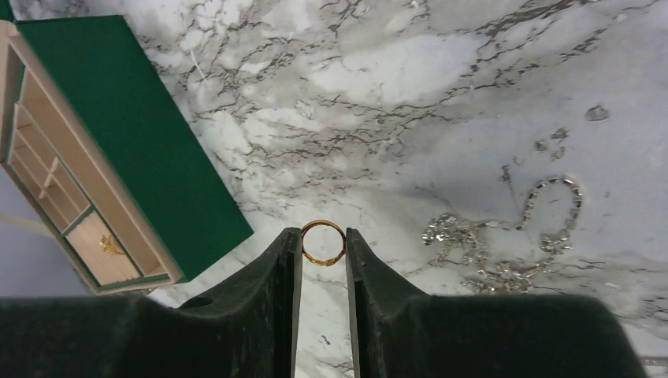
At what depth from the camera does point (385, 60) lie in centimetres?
14.1

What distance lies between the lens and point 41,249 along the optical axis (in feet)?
2.061

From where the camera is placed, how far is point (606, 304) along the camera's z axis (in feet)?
0.446

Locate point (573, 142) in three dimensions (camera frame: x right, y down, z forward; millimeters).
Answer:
(82, -17, 117)

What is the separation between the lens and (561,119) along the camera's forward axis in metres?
0.116

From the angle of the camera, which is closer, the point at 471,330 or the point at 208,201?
the point at 471,330

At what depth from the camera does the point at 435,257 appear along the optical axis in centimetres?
17.3

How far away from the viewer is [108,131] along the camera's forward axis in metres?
0.200

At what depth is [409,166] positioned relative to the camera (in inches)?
6.18

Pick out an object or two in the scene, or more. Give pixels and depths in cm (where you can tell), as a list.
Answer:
- green box [134, 134]: 21.0 cm
- gold ring [322, 243]

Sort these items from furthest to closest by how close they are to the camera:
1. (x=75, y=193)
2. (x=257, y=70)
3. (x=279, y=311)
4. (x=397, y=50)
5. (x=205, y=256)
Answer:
(x=75, y=193), (x=205, y=256), (x=257, y=70), (x=397, y=50), (x=279, y=311)

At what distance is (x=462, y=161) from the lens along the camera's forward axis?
0.466 ft

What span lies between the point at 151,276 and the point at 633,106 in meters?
0.282

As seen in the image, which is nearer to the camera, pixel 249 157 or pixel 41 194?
pixel 249 157

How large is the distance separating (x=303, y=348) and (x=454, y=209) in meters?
0.206

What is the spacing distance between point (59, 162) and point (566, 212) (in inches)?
12.99

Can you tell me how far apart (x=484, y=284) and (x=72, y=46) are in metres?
0.262

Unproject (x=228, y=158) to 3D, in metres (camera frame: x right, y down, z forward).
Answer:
(-0.073, -0.022, 0.230)
